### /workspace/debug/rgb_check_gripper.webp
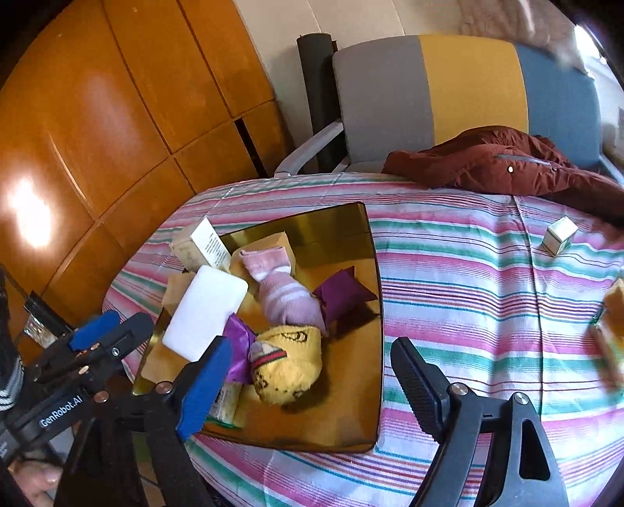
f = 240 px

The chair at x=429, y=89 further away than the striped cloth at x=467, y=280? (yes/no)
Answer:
yes
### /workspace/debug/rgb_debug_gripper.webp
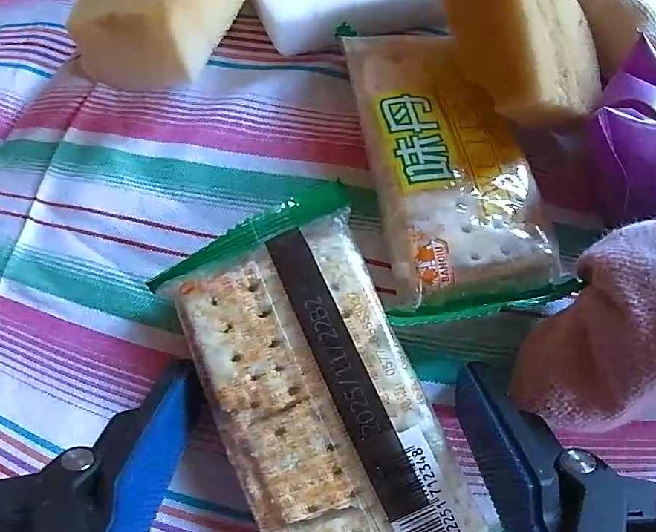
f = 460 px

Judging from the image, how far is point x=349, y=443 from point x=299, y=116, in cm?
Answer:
approximately 10.7 cm
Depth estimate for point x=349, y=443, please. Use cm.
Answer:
approximately 10.0 cm
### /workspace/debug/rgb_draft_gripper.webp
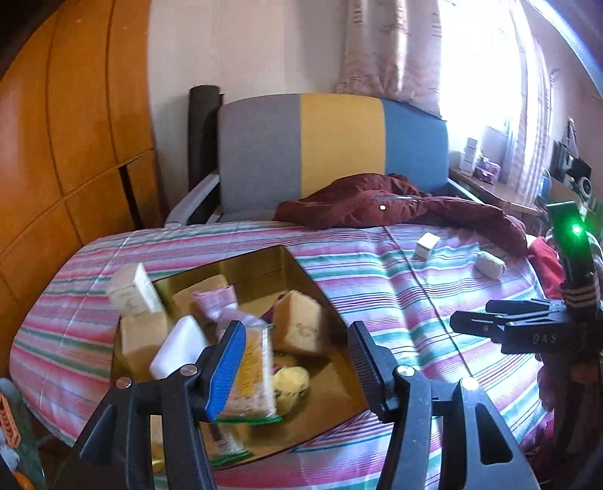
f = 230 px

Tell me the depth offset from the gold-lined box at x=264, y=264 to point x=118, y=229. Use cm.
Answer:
approximately 48.0 cm
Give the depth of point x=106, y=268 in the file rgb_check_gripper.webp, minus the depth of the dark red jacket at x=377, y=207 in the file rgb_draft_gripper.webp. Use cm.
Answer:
13.0 cm
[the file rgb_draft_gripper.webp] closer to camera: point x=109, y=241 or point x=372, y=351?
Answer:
point x=372, y=351
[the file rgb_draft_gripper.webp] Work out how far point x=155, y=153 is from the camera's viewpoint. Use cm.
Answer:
approximately 110.5 cm
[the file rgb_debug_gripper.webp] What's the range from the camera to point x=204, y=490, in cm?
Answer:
approximately 11.1 cm
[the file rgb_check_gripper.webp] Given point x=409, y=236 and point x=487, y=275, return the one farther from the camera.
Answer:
point x=409, y=236
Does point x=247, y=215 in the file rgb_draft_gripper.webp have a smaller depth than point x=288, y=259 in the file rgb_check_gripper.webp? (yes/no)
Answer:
no
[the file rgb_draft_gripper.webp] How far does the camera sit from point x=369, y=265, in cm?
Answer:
approximately 40.3 cm
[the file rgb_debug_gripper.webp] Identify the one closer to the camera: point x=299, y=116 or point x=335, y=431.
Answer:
point x=335, y=431
